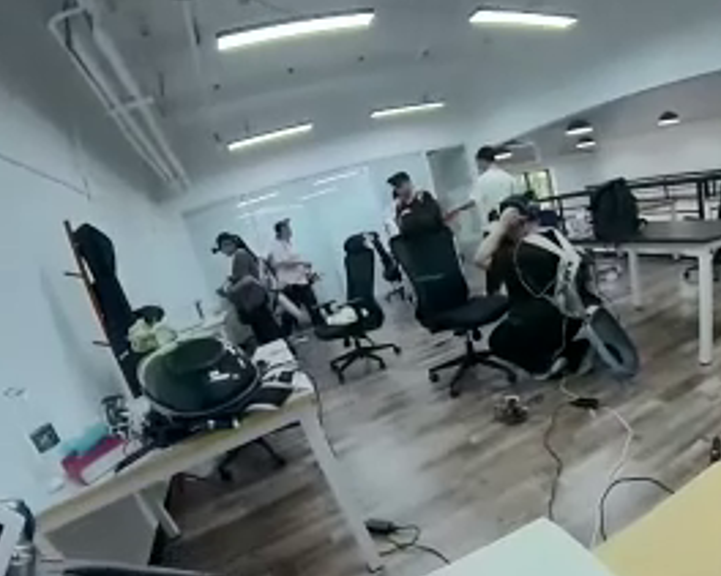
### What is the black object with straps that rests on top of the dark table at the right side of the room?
It is a black backpack.

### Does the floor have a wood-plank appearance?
Yes, the floor has a wood-plank appearance.

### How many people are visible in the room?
Five people

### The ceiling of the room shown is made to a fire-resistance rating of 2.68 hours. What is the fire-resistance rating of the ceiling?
2.68 hours

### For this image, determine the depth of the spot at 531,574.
1.0 ft

